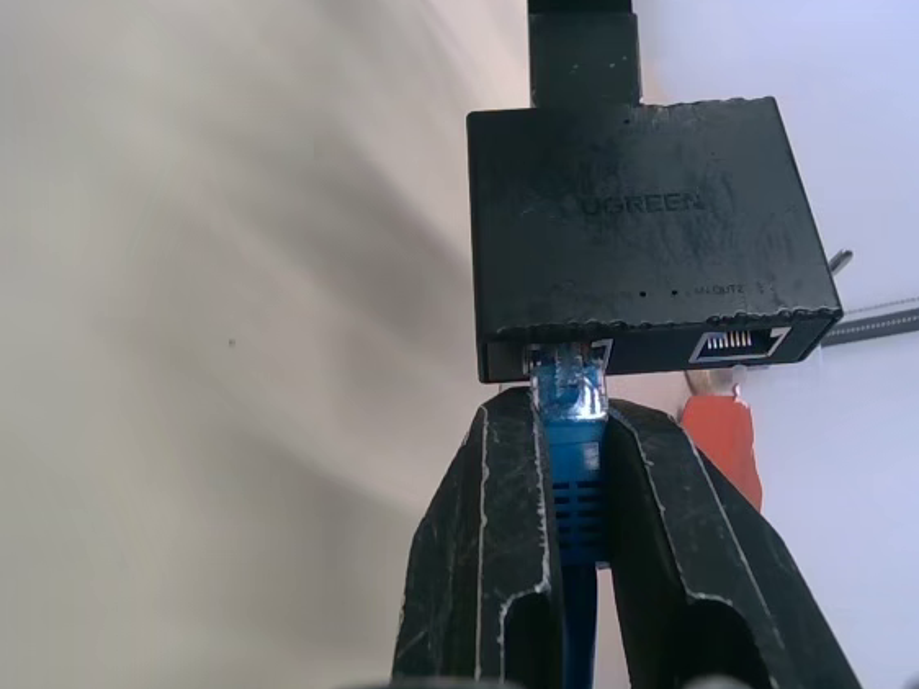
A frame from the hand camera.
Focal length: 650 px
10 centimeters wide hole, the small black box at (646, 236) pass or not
Yes.
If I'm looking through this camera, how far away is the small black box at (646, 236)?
104 millimeters.
